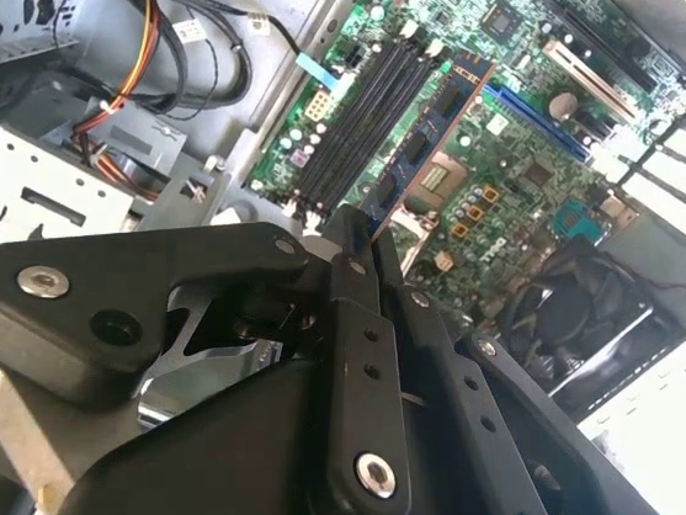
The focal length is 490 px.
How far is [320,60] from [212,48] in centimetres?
7.3

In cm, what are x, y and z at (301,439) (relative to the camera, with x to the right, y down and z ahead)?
(-0.6, 2.7, 7.2)

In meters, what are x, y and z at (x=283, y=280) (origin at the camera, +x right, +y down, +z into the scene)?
(-0.013, 0.005, 0.105)

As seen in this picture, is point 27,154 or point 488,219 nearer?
point 27,154

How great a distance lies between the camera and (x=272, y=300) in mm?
107

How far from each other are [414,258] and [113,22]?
0.923 feet

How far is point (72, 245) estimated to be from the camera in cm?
8.1

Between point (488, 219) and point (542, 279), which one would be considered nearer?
point (542, 279)

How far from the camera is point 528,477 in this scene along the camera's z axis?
0.07 metres

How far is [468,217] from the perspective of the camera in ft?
1.29

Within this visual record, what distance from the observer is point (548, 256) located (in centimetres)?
37.0

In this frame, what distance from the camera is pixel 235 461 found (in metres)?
0.07

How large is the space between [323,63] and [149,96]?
121 millimetres

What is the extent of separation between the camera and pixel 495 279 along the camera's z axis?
1.397ft

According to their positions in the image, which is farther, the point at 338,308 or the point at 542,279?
the point at 542,279

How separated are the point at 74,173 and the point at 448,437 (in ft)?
0.67

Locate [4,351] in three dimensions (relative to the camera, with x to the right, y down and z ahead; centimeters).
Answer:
(-4.7, 1.3, 6.7)

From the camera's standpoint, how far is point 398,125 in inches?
13.95

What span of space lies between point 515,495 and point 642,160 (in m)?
0.38

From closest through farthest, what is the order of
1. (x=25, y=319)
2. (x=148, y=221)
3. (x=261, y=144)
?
(x=25, y=319) → (x=148, y=221) → (x=261, y=144)

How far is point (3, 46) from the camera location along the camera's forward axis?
255mm

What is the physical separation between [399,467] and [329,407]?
1.3cm

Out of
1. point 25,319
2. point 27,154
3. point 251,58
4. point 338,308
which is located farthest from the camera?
point 251,58
